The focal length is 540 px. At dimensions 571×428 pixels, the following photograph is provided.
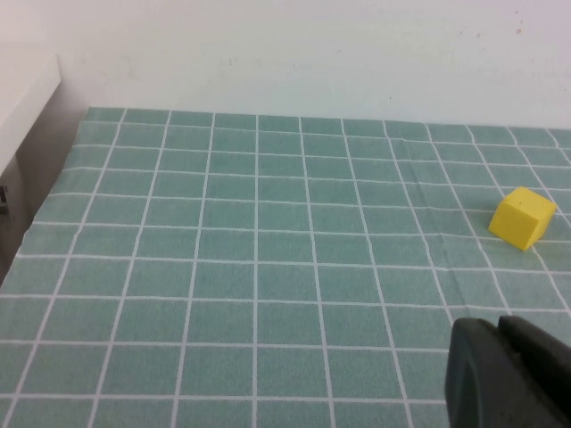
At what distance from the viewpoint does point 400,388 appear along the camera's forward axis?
1.163 ft

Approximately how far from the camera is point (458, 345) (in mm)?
113

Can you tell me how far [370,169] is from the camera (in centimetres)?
55.8

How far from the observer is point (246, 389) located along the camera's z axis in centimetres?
34.3

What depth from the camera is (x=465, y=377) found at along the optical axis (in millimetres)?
107

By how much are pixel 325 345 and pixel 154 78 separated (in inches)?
14.66

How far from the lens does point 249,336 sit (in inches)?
14.81

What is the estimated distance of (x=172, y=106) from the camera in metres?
0.621

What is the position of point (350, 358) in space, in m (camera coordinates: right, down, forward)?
(0.042, 0.093, 0.369)

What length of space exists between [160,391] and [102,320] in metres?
0.073

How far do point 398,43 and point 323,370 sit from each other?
1.262 feet

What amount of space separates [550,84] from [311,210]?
349 millimetres

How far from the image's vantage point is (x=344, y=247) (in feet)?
1.503

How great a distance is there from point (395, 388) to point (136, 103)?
1.411 ft

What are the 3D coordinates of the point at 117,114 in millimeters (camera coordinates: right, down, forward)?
(-188, -117, 600)

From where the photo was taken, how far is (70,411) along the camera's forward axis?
0.322 metres

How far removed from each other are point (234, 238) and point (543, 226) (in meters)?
0.266

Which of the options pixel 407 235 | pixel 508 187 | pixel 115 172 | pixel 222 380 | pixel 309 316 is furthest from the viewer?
pixel 508 187

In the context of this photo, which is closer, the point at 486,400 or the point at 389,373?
the point at 486,400

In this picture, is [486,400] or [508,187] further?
[508,187]

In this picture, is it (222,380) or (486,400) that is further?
(222,380)

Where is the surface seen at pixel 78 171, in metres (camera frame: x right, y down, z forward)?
(-0.196, -0.046, 0.511)

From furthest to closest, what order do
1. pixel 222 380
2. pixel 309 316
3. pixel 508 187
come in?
1. pixel 508 187
2. pixel 309 316
3. pixel 222 380
